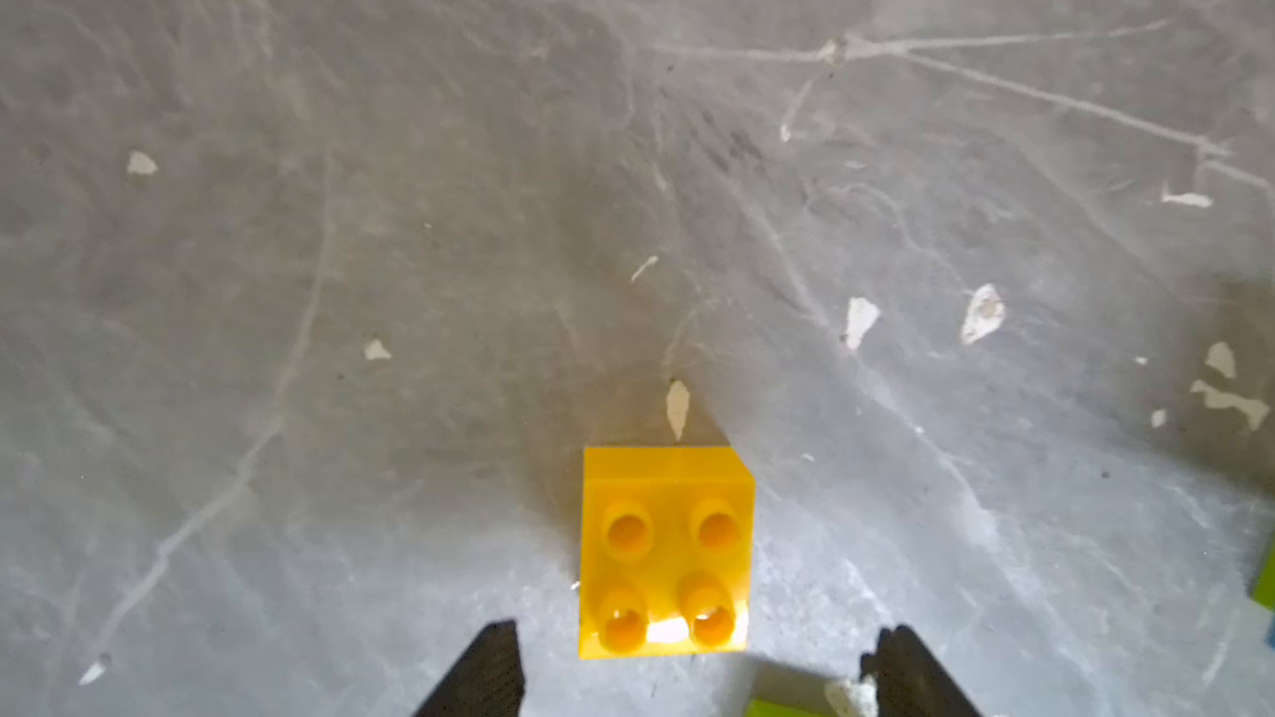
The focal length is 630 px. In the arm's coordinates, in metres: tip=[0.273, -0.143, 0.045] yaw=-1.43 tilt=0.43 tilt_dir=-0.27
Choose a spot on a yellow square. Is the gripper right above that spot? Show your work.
Yellow square: pixel (665, 498)
Spot straight below the gripper: (670, 601)
Offset right in the image: about -0.001 m
Offset up in the image: about 0.016 m
Image right, in the arm's axes = (cos(yaw), sin(yaw)) = (cos(-1.43), sin(-1.43)) = (0.140, -0.990)
Image up, in the arm's axes = (-sin(yaw), cos(yaw)) = (0.990, 0.140)
Move = offset right * image right + offset up * image up = -0.001 * (0.140, -0.990) + 0.016 * (0.990, 0.140) = (0.016, 0.003) m
New position = tip + move = (0.273, -0.143) + (0.016, 0.003) = (0.289, -0.140) m
Length of the move = sqrt(0.016^2 + 0.003^2) = 0.016 m
Lined up (within 0.02 m)? 0.016 < 0.02, so yes
